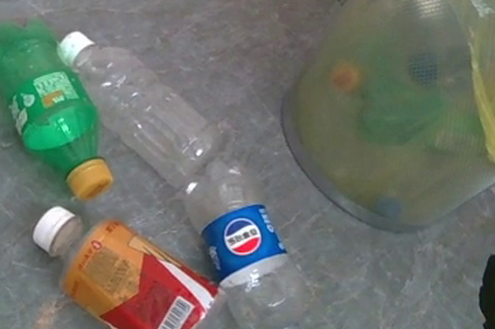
Q1. If a hook dragged the bin at <484, 49> horizontally until it lined up with the picture's centre, would it move left or right?
A1. left

Q2. Splitting the image down the middle and listing items per half, on which half's list, left or right, does the bin at <484, 49> not appear?
A2. left

